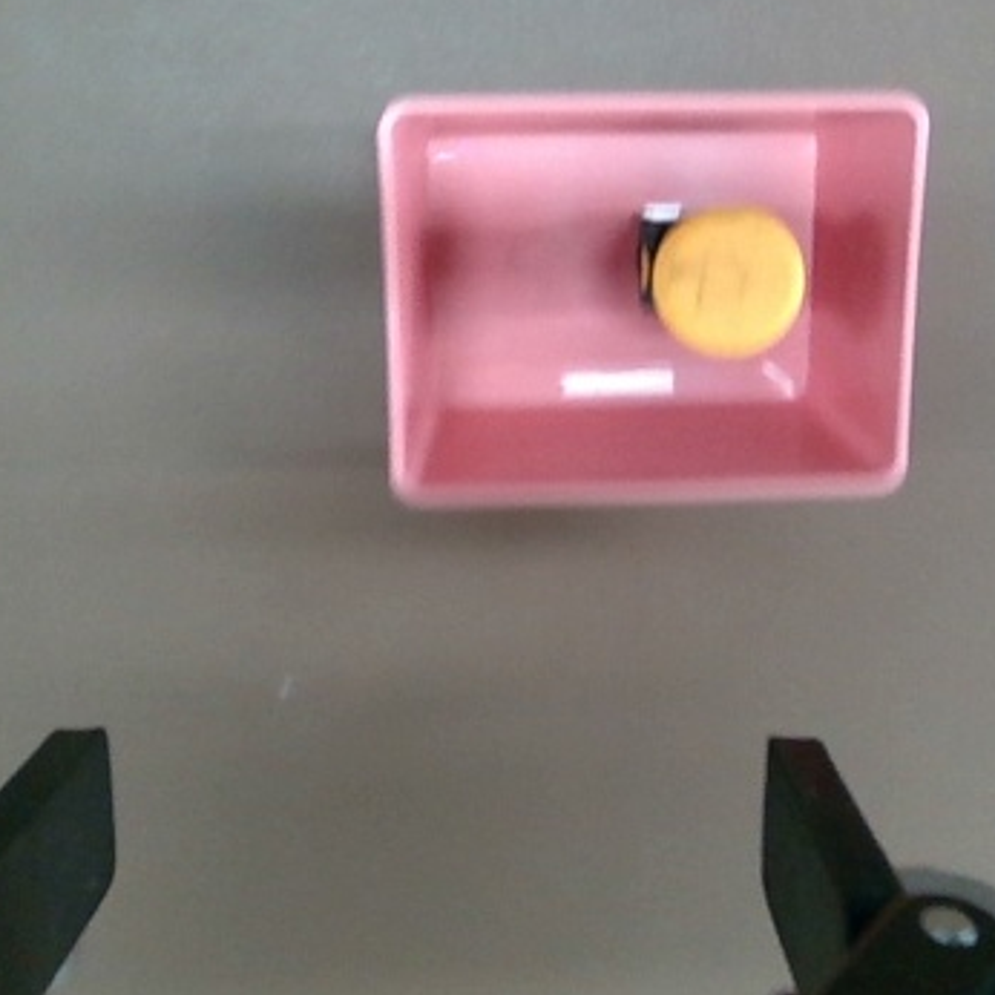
Q1. From the camera's perspective on the wrist, up or down to point at the yellow button?
A1. For pointing at the yellow button, the required shift in the wrist image is up.

Q2. how much do we shift the wrist sideways to center the fingers on the yellow button
A2. The left/right gap between the gripper fingers and the yellow button measures 6.4 cm right.

Q3. if the hand moves 20 cm straight ahead, does it still fall short of the yellow button
A3. nope

